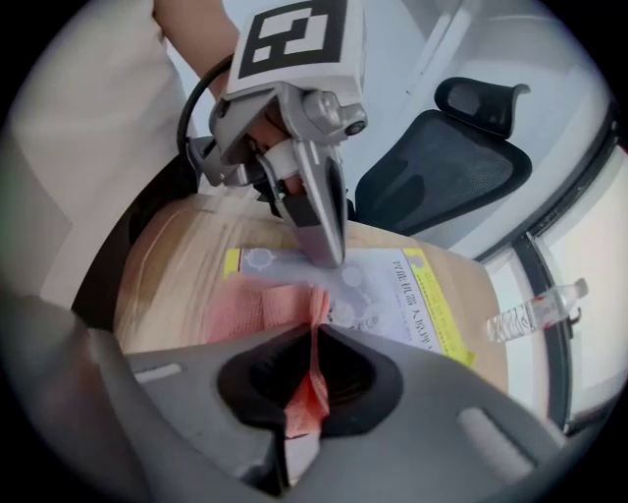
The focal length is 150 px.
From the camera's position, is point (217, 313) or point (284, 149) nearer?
point (284, 149)

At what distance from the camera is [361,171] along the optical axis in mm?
1200

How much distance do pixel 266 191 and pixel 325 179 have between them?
0.268 ft

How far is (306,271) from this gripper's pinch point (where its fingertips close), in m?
0.045

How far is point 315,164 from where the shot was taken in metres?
0.082

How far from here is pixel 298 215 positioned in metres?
0.096

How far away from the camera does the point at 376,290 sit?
0.478ft

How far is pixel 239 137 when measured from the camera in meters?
0.061

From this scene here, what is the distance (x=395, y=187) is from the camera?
438 mm

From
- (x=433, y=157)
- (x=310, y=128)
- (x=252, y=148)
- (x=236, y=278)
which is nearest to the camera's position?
(x=310, y=128)

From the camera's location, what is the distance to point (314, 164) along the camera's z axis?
8.1 cm

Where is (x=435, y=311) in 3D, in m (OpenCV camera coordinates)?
(0.149, 0.077, 0.147)

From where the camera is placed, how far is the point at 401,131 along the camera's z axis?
68.7cm

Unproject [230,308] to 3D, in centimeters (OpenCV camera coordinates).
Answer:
(-7.2, 5.0, 11.0)

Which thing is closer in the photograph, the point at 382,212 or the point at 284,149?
the point at 284,149

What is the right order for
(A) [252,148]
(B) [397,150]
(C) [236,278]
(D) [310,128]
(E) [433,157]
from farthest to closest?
(B) [397,150]
(E) [433,157]
(C) [236,278]
(A) [252,148]
(D) [310,128]

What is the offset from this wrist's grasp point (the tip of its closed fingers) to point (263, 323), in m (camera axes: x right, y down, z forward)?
(-0.036, 0.008, 0.005)

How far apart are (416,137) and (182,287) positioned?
72.0cm

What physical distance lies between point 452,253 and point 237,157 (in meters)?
0.425

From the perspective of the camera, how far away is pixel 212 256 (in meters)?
0.133

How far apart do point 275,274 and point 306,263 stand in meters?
0.032

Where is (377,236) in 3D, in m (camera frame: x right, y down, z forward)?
(0.096, -0.021, 0.218)

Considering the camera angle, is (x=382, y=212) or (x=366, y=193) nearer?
(x=382, y=212)

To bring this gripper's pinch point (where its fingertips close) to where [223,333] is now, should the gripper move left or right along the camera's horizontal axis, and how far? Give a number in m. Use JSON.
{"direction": "left", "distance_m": 0.069}

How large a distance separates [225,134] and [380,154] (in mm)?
1224

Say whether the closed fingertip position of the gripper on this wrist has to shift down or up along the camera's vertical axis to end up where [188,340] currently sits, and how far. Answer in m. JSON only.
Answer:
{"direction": "down", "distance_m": 0.021}

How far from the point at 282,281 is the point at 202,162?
12.7cm
